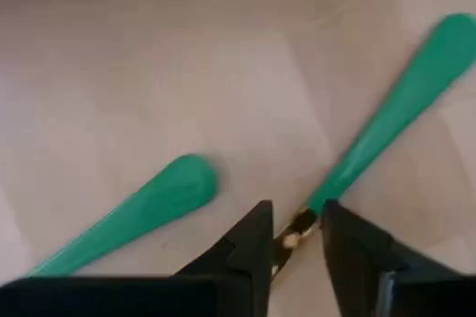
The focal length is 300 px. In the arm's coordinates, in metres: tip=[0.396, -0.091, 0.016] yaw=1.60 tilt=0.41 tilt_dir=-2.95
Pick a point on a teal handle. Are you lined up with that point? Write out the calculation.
Teal handle: pixel (179, 190)
Where the gripper would land: (297, 210)
Gap right in the picture ≈ -0.051 m
Gap up in the picture ≈ 0.008 m
Picture right, in the arm's axes = (cos(yaw), sin(yaw)) = (cos(1.60), sin(1.60)) = (-0.029, 1.000)
Picture up, in the arm's axes = (-sin(yaw), cos(yaw)) = (-1.000, -0.029)
Move = gap right · picture right + gap up · picture up = -0.051 · (-0.029, 1.000) + 0.008 · (-1.000, -0.029) = (-0.007, -0.051) m
Goal = tip + move = (0.396, -0.091) + (-0.007, -0.051) = (0.389, -0.142) m
Distance to move = √((-0.007)² + (-0.051)²) = 0.051 m
Lined up (within 0.02 m)? 0.051 ≥ 0.02, so no
